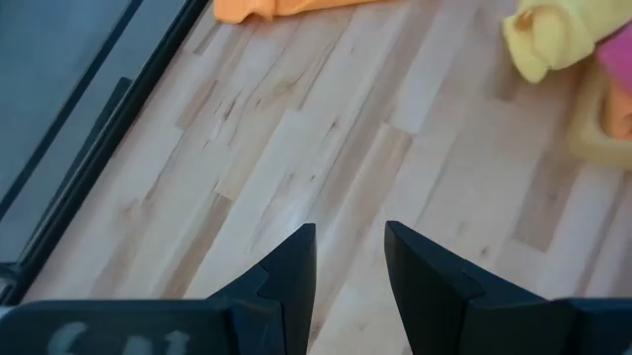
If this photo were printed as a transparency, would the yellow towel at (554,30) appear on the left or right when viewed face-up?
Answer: Right.
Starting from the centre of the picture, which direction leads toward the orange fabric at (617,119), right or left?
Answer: Right.
